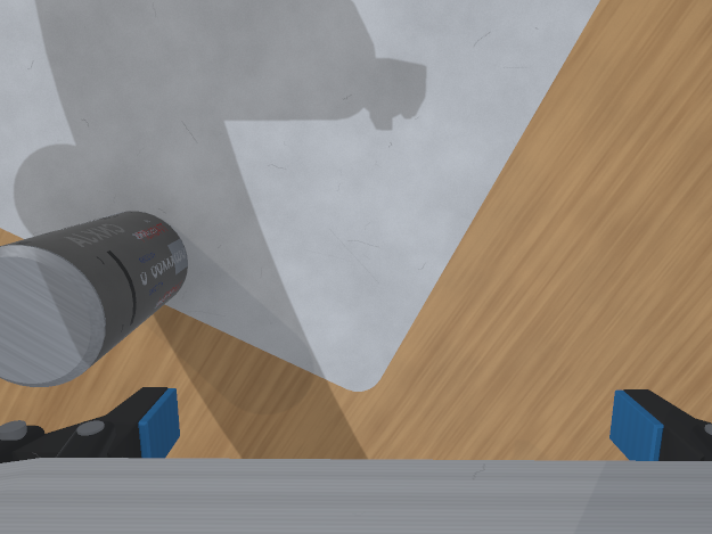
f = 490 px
Q1. Which would the camera see as farther away: the surface at (163,383) or the can @ (80,294)?
A1. surface at (163,383)

Q2. Compute the depth of the surface at (268,302) in camera coordinates. Use cm. Leave out the unit.
A2. 33.7

Q3. How far back from the lens is the surface at (230,358) in cm? Leave out the unit.
A3. 34.7

Q4. What is the distance between the can @ (80,294) and the surface at (268,302), measured point to point in cm? Leave out the unit.
A4. 14.2

Q5. What distance separates the surface at (120,267) from the surface at (447,265) in cm? Leave out the unit.
A5. 20.1

